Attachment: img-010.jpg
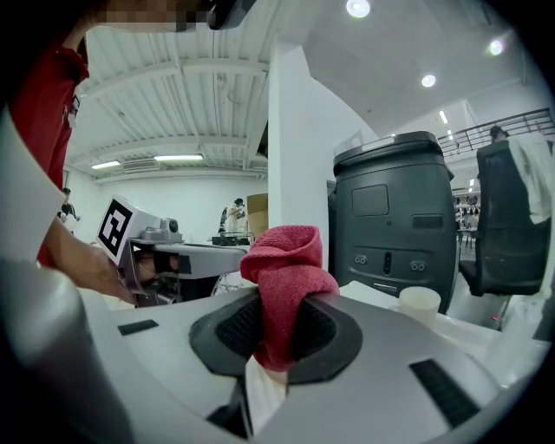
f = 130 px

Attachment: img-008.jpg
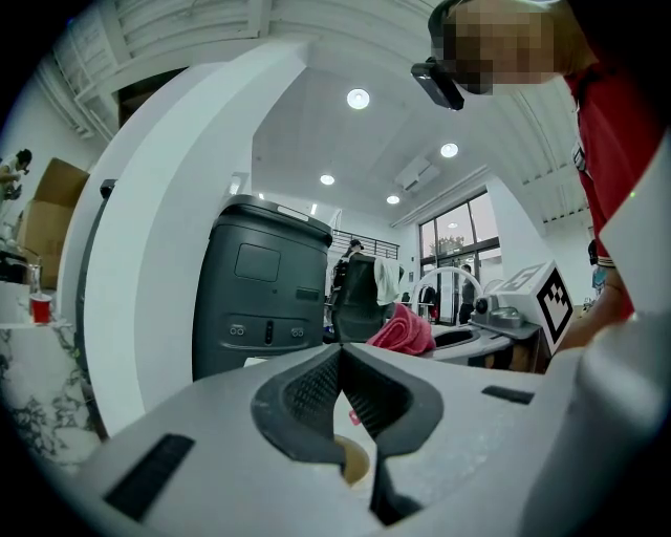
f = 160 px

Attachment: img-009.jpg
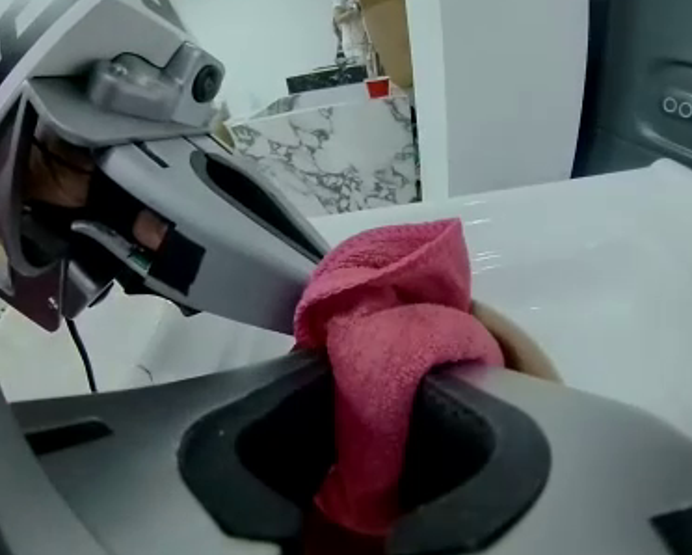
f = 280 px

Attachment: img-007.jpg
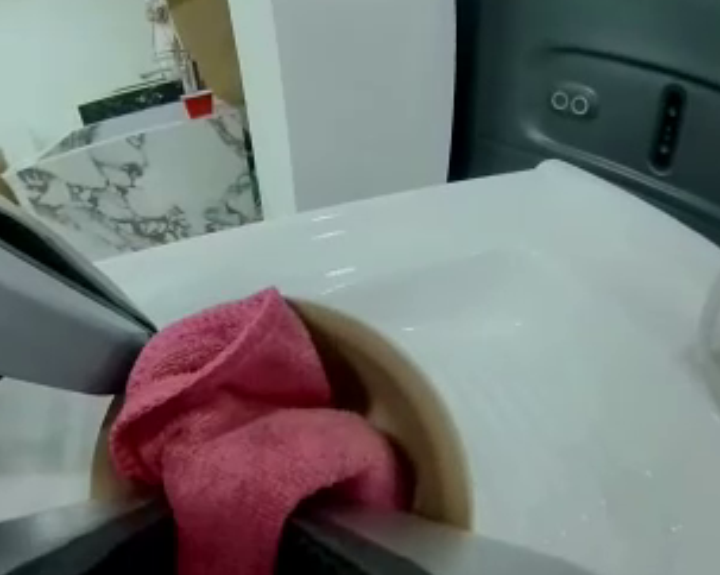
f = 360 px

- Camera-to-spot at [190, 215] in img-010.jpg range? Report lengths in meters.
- About 3.33 m
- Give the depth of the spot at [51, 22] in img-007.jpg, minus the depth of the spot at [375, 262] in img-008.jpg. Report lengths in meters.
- 0.95 m
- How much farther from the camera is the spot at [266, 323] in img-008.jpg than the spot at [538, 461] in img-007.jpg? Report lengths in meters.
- 0.36 m
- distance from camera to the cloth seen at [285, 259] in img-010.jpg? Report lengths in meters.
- About 0.09 m
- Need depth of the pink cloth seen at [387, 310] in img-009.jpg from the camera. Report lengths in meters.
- About 0.09 m
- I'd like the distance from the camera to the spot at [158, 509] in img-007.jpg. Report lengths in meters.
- About 0.07 m
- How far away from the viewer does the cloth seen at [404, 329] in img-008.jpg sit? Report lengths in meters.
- About 0.12 m
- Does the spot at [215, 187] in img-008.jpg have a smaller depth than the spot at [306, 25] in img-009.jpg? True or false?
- True
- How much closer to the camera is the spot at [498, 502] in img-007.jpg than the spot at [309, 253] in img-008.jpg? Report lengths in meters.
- 0.53 m
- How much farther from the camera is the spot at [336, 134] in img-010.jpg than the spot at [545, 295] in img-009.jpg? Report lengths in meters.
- 1.80 m
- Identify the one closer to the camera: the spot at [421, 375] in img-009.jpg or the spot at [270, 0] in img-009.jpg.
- The spot at [421, 375] in img-009.jpg
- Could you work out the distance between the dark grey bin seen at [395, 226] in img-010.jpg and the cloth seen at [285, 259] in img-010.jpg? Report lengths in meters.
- About 0.54 m
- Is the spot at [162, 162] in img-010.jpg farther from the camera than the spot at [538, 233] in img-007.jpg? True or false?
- True
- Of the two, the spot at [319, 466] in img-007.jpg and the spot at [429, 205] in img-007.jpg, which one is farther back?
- The spot at [429, 205] in img-007.jpg
